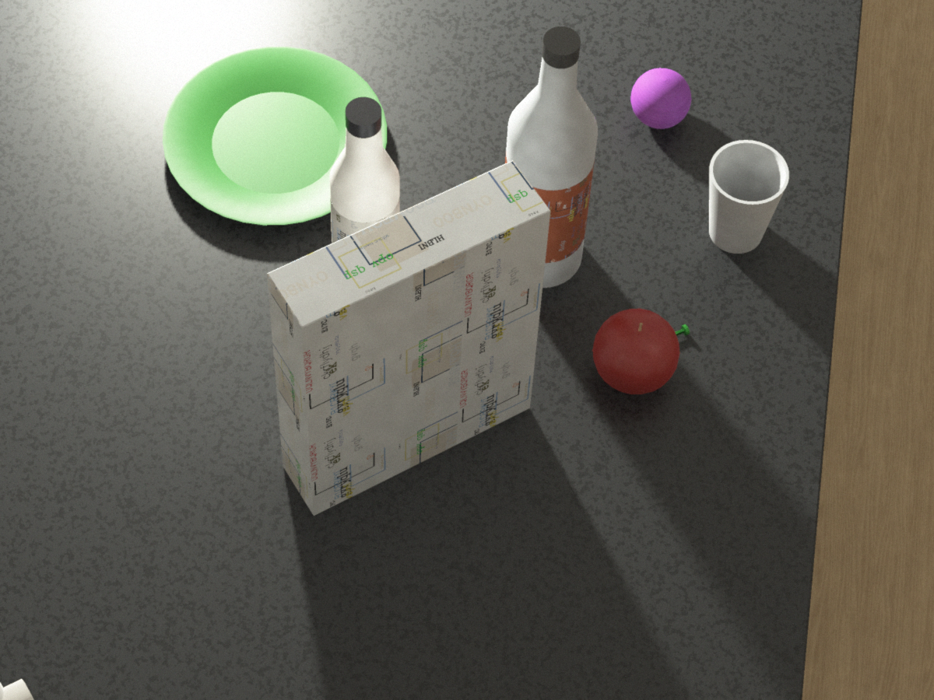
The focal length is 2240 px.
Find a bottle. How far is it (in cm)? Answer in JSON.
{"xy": [557, 151], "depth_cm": 186.1}
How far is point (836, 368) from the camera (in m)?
2.894
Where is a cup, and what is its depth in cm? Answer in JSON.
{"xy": [744, 194], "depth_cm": 205.6}
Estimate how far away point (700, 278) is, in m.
2.037
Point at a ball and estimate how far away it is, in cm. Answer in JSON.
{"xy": [661, 98], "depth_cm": 208.1}
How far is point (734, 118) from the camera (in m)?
2.135
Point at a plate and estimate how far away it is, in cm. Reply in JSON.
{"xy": [262, 133], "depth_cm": 210.5}
